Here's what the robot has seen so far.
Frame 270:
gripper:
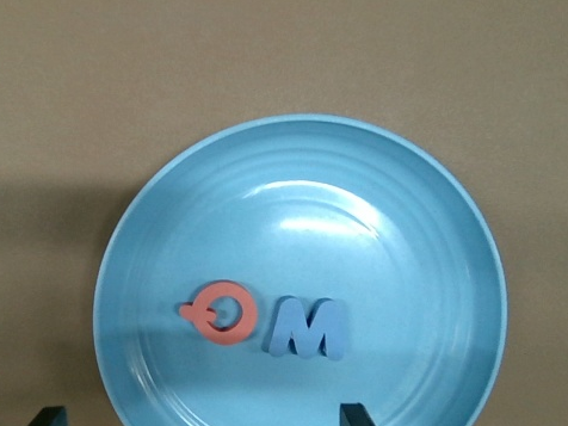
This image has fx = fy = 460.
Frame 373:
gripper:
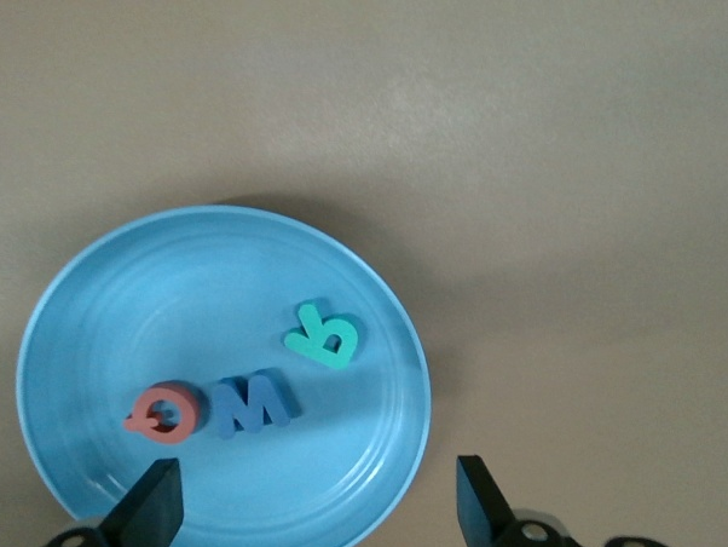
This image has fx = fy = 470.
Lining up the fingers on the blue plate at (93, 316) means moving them 11.5cm to the left and 4.0cm up.
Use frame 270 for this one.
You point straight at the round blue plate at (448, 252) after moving 12.0cm to the right and 4.6cm up.
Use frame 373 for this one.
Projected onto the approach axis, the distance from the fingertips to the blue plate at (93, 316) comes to 7.2cm.
